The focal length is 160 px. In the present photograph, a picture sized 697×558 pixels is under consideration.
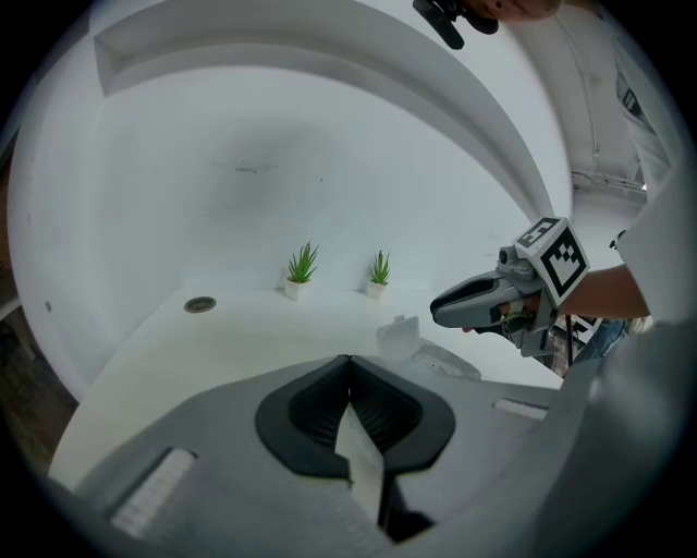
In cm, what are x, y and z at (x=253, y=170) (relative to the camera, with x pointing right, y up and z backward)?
(-21.2, 23.7, -30.0)

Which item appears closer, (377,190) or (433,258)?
(377,190)

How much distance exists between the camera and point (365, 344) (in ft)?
0.911

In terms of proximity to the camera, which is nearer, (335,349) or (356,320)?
(335,349)

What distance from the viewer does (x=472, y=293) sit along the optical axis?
0.661 ft

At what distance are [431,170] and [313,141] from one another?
1.231 ft

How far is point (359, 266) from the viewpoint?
467 millimetres

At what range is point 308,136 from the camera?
1.021ft

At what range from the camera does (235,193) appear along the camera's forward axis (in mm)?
303

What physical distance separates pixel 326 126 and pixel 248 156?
0.194m

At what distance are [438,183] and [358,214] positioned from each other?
1.033ft

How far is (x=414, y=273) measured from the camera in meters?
0.548

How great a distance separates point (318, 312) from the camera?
348 mm

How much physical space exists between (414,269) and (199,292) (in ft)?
2.054

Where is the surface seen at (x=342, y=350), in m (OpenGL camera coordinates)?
(-0.009, -0.122, -0.256)

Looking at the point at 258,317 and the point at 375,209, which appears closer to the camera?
the point at 258,317

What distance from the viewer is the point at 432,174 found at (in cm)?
45.0
